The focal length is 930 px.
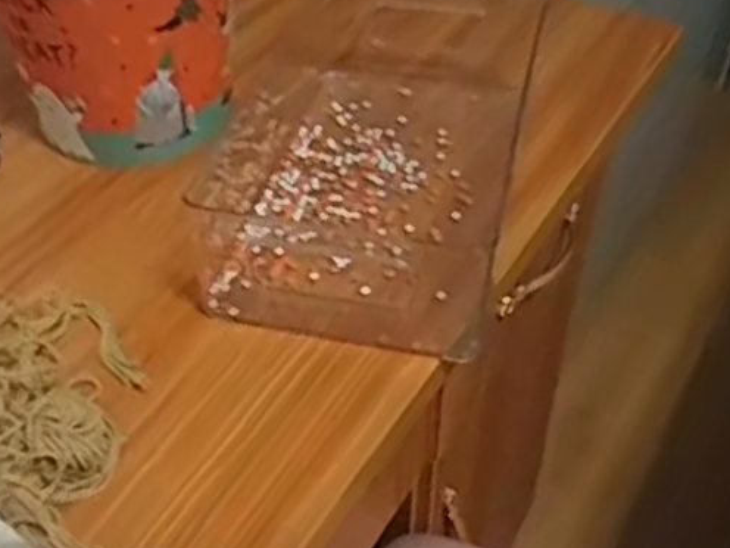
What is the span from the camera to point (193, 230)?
0.520 meters

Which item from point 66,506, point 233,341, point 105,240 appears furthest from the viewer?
point 105,240

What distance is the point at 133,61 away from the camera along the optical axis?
53.4cm

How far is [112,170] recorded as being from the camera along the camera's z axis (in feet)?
1.881

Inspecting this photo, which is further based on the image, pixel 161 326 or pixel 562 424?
pixel 562 424

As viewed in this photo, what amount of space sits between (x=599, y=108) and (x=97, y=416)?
463mm

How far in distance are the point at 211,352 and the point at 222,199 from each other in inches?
4.44

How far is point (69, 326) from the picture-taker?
0.469 m

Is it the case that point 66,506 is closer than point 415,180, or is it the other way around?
point 66,506

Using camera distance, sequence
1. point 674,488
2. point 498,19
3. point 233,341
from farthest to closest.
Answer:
point 674,488 → point 498,19 → point 233,341

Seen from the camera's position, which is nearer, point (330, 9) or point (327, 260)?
point (327, 260)

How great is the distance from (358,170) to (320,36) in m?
0.144

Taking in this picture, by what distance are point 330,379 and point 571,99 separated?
0.371 metres

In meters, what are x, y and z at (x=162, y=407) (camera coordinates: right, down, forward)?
(-0.100, 0.066, 0.455)

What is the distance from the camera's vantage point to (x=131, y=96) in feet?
1.801

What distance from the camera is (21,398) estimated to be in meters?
0.432

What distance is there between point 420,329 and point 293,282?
7.4cm

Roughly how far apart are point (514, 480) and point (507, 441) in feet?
0.242

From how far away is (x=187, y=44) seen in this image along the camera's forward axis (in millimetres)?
545

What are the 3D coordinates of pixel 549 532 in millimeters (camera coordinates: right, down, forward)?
(301, 422, 1538)

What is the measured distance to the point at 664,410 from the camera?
1414mm

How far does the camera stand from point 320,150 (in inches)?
23.17

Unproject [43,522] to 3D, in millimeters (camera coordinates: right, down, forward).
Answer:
(-135, 104, 387)
